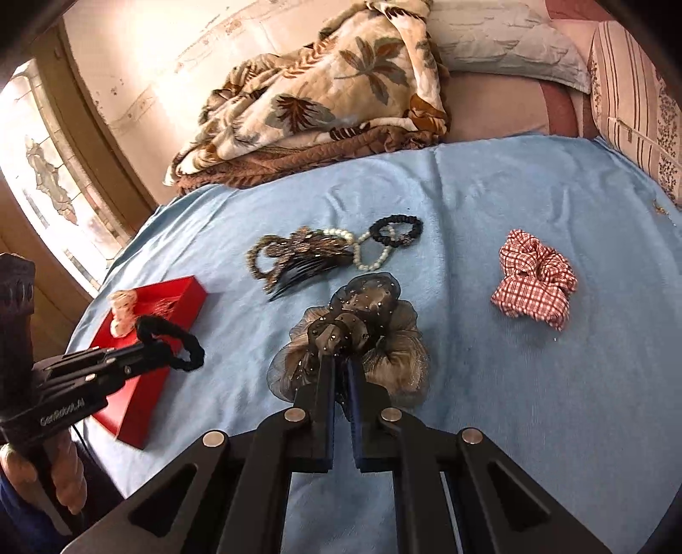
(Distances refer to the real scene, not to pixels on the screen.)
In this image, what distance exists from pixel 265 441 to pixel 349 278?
20.9 centimetres

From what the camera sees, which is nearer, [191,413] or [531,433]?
[531,433]

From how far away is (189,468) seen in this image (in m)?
0.051

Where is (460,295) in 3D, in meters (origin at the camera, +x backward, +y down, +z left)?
(-0.202, 0.002, -0.104)

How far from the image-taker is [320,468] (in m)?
0.065

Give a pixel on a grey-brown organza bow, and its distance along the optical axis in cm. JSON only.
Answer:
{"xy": [362, 337], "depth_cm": 12.8}

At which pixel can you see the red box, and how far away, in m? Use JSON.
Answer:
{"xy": [192, 294], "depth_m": 0.308}

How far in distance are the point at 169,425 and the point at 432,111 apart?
2.093 ft

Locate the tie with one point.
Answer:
(179, 345)

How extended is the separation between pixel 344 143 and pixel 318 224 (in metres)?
0.251

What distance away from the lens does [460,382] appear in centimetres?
15.6

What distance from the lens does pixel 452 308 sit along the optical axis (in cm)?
19.6

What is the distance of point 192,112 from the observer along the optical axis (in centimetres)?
76.2

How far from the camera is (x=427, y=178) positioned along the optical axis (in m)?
0.336

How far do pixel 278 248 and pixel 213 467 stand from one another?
229mm

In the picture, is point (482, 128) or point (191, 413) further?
point (482, 128)

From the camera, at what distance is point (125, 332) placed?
0.329 m

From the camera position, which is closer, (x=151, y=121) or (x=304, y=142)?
(x=304, y=142)

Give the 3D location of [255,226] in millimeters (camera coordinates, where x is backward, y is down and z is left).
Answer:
(-418, -115, 138)

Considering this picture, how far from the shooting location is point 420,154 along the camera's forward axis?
1.338 ft
